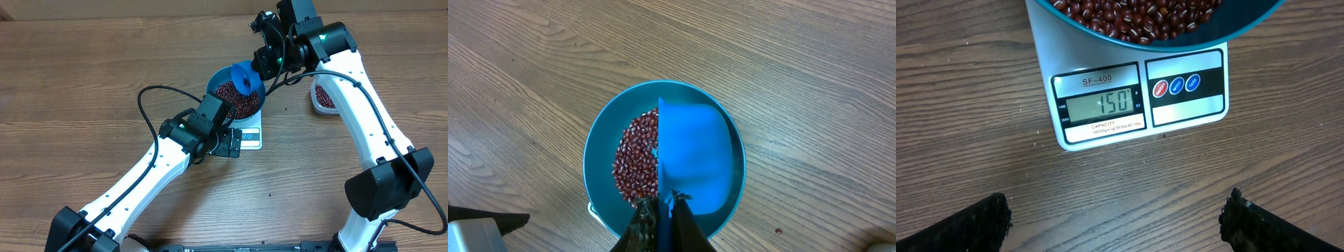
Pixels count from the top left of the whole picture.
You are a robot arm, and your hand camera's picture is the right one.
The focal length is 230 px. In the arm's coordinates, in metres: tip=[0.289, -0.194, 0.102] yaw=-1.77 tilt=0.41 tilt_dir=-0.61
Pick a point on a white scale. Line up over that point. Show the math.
White scale: pixel (1099, 105)
Going straight down, the gripper lands at: (1099, 153)
Gap right in the image ≈ -0.001 m
Gap up in the image ≈ 0.043 m
Image right, in the arm's axes = (cos(yaw), sin(yaw)) = (cos(-1.77), sin(-1.77)) = (-0.198, -0.980)
Image up, in the arm's axes = (-sin(yaw), cos(yaw)) = (0.980, -0.198)
Move = gap right × image right + gap up × image up = -0.001 × (-0.198, -0.980) + 0.043 × (0.980, -0.198) = (0.042, -0.008) m
Goal = tip + move = (0.289, -0.194) + (0.042, -0.008) = (0.331, -0.202) m
Distance to move = √(0.042² + (-0.008)²) = 0.043 m
Already lined up (within 0.02 m)? 0.043 ≥ 0.02, so no
